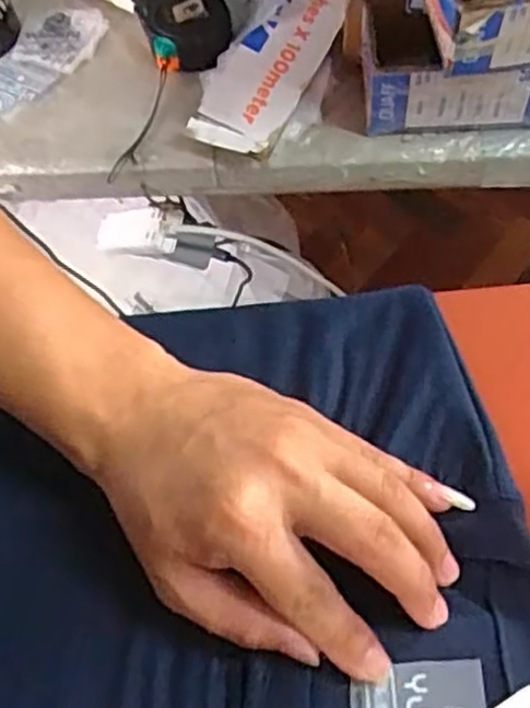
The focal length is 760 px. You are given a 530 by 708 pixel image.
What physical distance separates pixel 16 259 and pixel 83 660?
16.6 centimetres

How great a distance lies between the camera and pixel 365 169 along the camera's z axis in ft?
1.938

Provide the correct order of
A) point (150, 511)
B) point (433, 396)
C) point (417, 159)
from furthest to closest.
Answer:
point (417, 159)
point (433, 396)
point (150, 511)

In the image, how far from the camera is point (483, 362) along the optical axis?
1.242ft

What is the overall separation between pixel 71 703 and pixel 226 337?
162 millimetres

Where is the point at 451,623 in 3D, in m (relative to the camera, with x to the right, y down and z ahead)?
(0.077, 0.108, 0.325)

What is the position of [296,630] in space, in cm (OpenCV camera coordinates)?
(1.3, 10.3, 31.0)

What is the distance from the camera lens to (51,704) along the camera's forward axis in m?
0.345

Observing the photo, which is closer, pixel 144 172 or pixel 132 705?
pixel 132 705

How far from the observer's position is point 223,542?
0.292 metres

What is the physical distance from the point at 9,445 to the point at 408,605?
0.194m

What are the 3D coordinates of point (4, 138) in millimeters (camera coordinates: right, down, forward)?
(-205, -172, 616)

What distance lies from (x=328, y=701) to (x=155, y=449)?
11.7 cm

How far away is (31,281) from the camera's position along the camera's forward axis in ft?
1.073

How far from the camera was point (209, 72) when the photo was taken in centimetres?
61.3

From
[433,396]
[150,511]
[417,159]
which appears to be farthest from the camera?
[417,159]

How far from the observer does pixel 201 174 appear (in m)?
0.603

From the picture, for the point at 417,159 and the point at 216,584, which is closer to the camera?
the point at 216,584

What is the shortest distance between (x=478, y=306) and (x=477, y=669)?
16.5cm

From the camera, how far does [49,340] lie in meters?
0.323

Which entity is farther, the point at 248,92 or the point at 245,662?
the point at 248,92

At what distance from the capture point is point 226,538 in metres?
0.291

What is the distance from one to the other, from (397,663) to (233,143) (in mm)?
384
